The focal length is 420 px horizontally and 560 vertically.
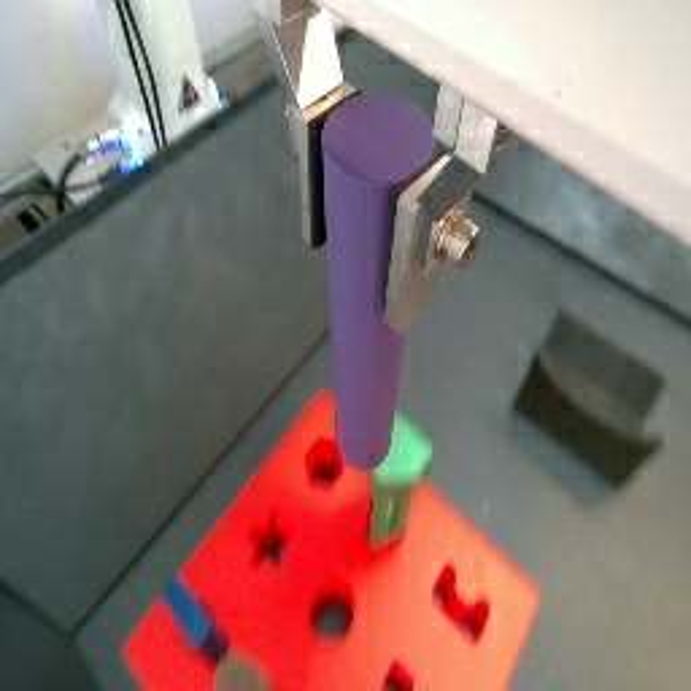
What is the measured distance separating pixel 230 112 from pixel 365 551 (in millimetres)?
373

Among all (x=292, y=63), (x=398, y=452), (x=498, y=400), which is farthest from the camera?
(x=498, y=400)

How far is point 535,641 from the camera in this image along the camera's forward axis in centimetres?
36.2

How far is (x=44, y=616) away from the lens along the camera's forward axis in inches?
13.81

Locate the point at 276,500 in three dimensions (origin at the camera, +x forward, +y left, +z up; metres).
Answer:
(0.370, 0.053, -0.100)

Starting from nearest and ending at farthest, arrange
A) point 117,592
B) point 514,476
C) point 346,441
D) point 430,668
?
point 346,441 → point 430,668 → point 117,592 → point 514,476

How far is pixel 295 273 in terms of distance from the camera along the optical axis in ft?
1.612

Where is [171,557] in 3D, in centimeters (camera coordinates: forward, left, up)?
(39.6, 15.6, -14.8)

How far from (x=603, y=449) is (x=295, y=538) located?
12.07 inches

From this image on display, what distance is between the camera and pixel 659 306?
0.537 m

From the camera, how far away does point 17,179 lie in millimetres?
702

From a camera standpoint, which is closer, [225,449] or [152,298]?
[152,298]

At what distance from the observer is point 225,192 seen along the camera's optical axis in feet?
1.457

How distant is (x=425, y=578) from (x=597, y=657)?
162 millimetres

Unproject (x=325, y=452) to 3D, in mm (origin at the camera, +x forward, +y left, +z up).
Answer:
(405, 12, -74)

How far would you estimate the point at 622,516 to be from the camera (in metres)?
0.412

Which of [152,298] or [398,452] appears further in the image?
[152,298]

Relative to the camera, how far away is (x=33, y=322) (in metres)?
0.349

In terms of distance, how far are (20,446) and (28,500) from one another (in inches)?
1.35

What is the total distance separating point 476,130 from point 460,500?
36.3 cm

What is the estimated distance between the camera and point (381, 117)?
13.2 centimetres

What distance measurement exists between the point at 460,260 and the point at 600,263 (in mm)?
556

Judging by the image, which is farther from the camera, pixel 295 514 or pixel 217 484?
pixel 217 484
